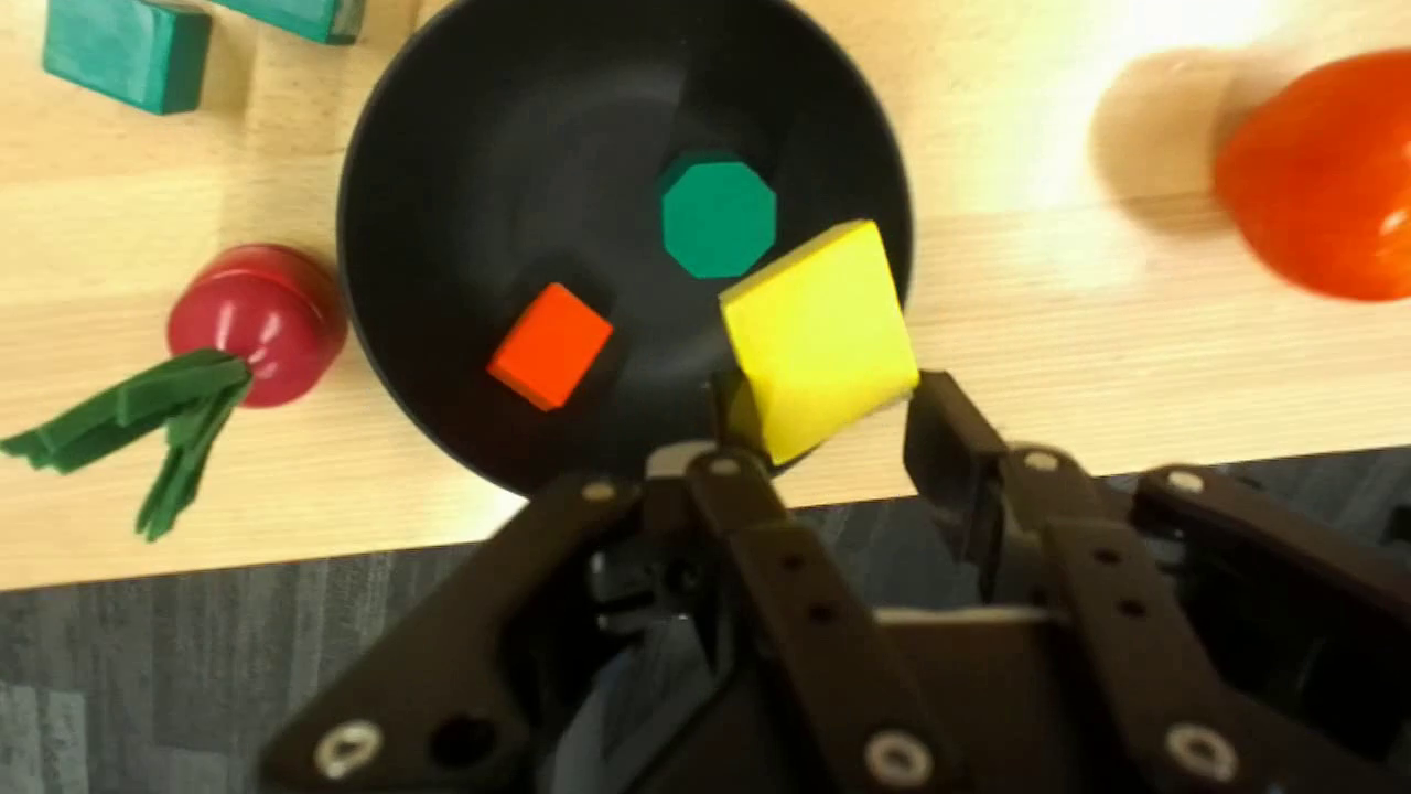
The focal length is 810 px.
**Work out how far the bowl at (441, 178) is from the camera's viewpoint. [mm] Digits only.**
266

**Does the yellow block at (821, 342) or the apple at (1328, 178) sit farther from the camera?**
apple

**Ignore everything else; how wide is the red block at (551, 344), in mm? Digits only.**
30

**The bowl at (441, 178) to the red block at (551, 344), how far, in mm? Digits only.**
66

